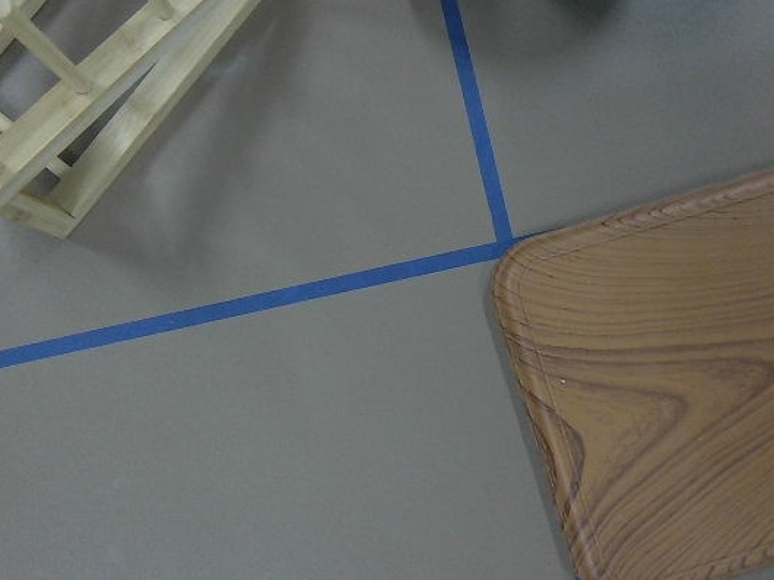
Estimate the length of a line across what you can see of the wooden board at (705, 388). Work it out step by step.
Actual size ~ 21.3 cm
Edge pixels: (652, 207), (757, 566)
Size in pixels = sqrt((757 - 652)**2 + (566 - 207)**2) = 374 px
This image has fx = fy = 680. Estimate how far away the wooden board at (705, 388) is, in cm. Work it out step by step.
Depth = focal length * actual size / size in pixels = 680 * 21.3 / 374 = 38.7 cm
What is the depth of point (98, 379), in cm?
40.0
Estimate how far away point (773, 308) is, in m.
0.394
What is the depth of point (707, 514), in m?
0.386
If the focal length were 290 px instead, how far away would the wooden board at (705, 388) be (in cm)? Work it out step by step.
Depth = focal length * actual size / size in pixels = 290 * 21.3 / 374 = 16.5 cm
